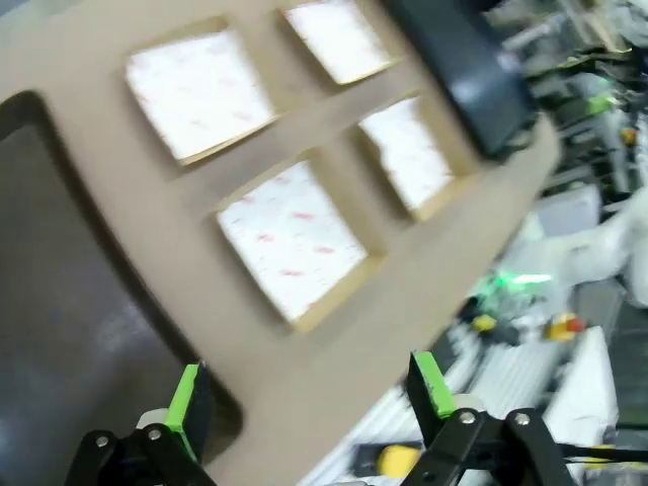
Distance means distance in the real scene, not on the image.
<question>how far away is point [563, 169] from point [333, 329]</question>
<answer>88.5 in</answer>
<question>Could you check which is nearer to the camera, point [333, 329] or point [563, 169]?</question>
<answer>point [333, 329]</answer>
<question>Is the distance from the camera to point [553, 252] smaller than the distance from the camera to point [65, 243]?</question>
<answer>no</answer>
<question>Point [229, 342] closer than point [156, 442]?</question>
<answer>no</answer>
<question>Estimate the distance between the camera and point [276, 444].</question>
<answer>13.4 in</answer>
